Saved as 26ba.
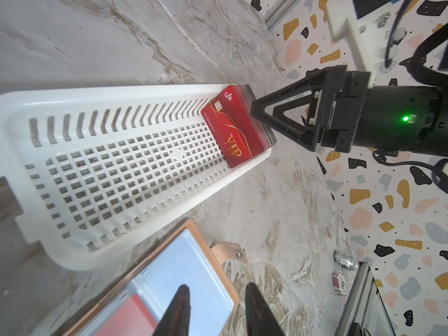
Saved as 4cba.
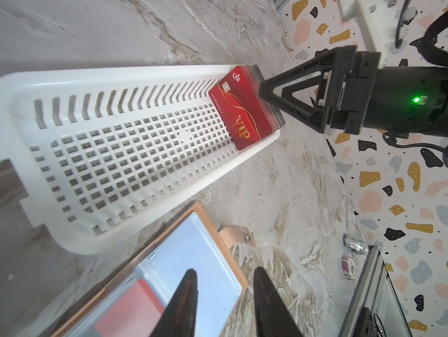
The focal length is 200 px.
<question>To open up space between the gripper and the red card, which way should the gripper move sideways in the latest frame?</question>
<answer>right</answer>
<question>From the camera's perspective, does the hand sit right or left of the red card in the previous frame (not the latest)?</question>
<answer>right</answer>
